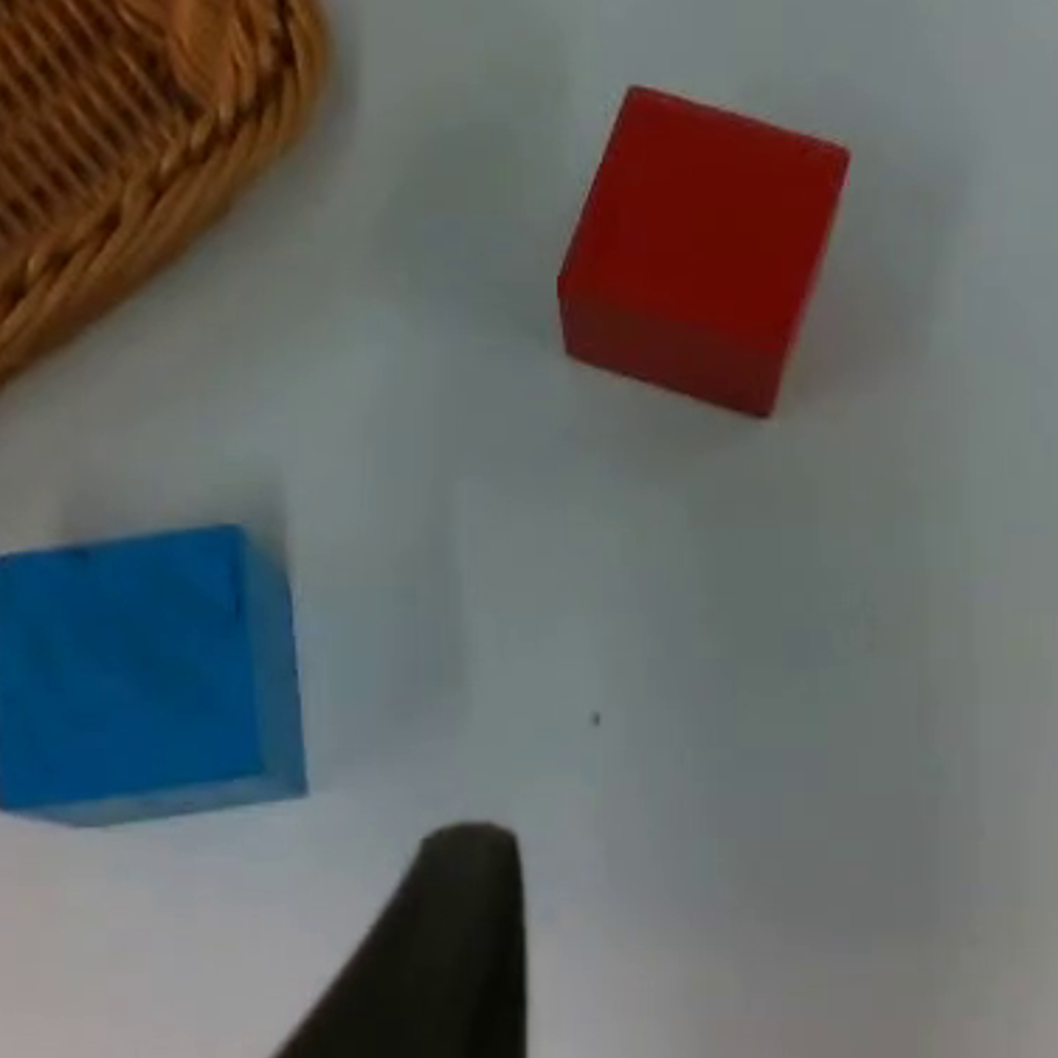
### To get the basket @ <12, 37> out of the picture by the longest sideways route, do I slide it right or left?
Right

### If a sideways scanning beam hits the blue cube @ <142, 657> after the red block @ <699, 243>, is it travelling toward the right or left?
Left

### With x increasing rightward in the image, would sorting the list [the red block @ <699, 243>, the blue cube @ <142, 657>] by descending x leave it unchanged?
Yes

